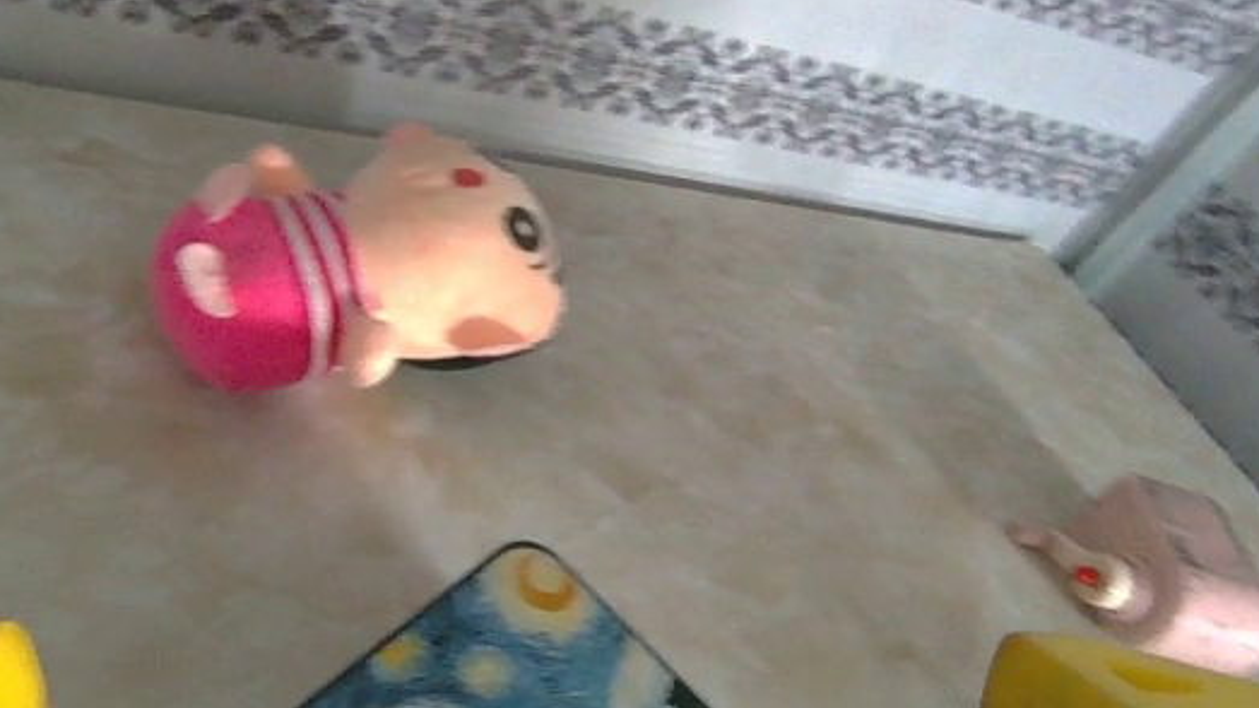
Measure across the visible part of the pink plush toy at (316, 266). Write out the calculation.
Physical span ≈ 16.7 cm
Endpoints: (155, 294), (549, 226)
Span in pixels = sqrt((549 - 155)^2 + (294 - 226)^2) = 400 px
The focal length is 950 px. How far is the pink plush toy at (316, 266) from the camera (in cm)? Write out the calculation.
Depth = focal length * physical span / span in pixels = 950 * 16.7 / 400 = 39.7 cm
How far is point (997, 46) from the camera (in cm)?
65.8
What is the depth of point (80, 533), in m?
0.336
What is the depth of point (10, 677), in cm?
8.9
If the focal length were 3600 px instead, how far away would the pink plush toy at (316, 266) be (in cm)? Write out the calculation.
Depth = focal length * physical span / span in pixels = 3600 * 16.7 / 400 = 150.3 cm
